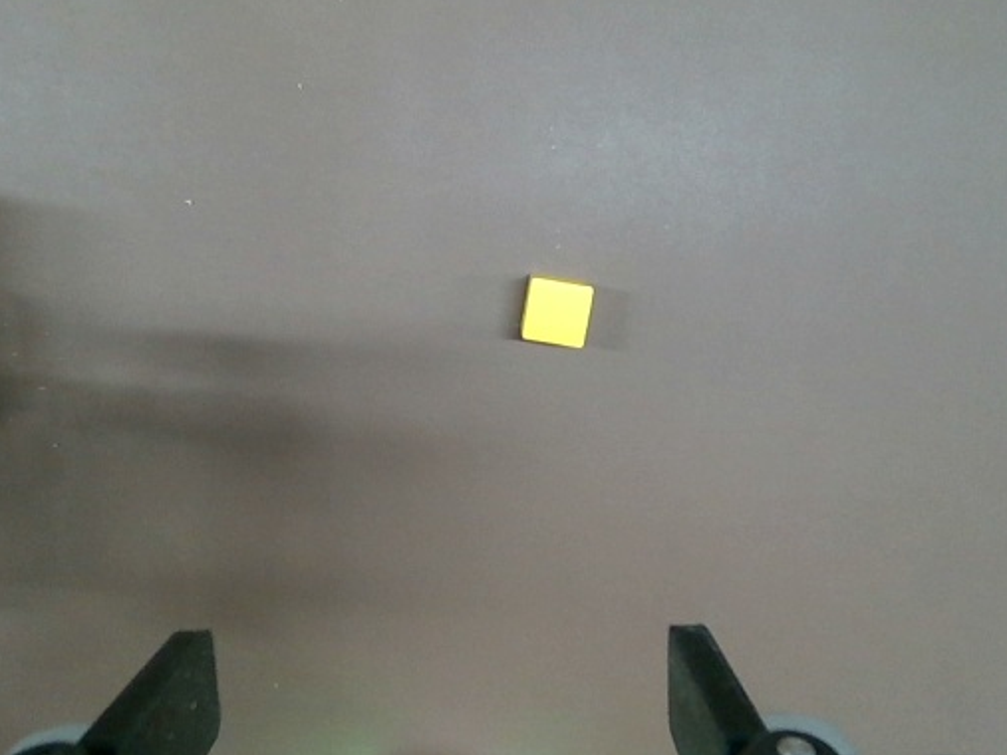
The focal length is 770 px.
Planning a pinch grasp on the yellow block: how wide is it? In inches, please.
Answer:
2.1 in
